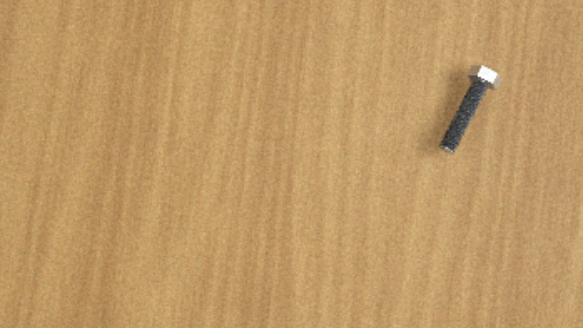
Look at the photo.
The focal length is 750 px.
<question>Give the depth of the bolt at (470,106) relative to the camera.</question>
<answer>6.5 inches</answer>
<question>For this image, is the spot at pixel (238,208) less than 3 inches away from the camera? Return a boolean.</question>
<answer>false</answer>
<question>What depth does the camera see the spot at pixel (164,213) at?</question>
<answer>6.6 inches</answer>
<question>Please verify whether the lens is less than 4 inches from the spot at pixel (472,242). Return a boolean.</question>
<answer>false</answer>
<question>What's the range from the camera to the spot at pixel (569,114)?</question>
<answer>6.6 inches</answer>
